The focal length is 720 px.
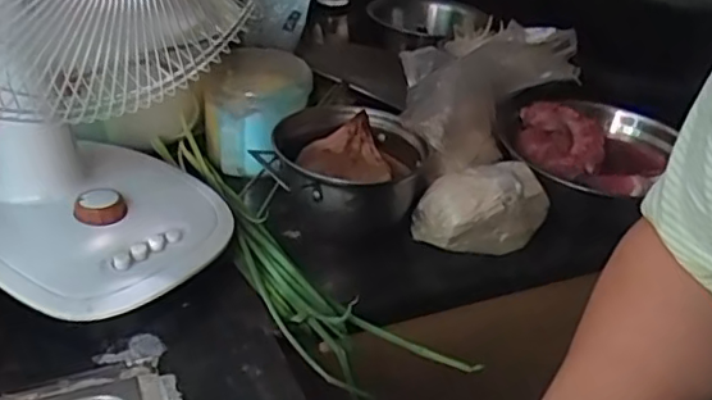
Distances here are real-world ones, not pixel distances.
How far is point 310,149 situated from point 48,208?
0.26m

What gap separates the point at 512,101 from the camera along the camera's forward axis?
0.89m

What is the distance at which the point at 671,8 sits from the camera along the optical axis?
105.9 cm

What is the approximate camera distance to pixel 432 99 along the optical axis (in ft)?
2.44

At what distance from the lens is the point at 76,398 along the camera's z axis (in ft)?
1.73

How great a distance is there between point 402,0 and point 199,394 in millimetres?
781

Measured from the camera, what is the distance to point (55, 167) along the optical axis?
654mm

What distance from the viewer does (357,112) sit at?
779 mm

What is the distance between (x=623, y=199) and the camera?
73.4cm

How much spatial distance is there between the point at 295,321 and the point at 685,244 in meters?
0.34

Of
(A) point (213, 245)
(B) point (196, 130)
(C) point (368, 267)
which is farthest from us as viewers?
(B) point (196, 130)

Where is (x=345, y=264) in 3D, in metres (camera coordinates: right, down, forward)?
(-0.011, 0.063, 0.706)

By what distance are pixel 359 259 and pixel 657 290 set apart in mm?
376

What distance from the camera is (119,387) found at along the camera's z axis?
21.20 inches

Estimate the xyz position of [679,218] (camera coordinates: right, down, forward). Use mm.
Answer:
(164, 9, 367)

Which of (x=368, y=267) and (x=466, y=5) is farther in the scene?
(x=466, y=5)

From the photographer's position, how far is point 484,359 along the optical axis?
30.87 inches

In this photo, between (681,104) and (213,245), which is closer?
(213,245)

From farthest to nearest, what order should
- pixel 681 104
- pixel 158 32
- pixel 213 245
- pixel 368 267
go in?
pixel 681 104, pixel 368 267, pixel 213 245, pixel 158 32

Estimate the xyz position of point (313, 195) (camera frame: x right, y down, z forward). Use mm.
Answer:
(-40, -4, 668)

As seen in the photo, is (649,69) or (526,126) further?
(649,69)

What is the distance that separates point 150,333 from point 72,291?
0.07 metres

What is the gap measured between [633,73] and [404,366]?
0.56 m
